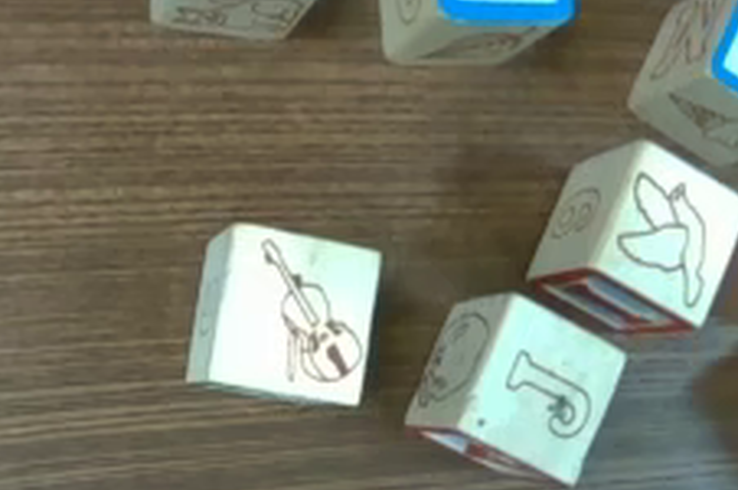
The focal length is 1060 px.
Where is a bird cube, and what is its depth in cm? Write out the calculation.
Pixel: (517, 383)
Endpoints: (436, 352), (599, 421)
Apparent span = sqrt((599 - 436)^2 + (421 - 352)^2) = 177 px
Physical span: about 3.7 cm
Depth = focal length * physical span / apparent span = 1060 * 3.7 / 177 = 22.2 cm
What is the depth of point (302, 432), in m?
0.234
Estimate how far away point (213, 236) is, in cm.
22.9
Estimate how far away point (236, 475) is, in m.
0.230
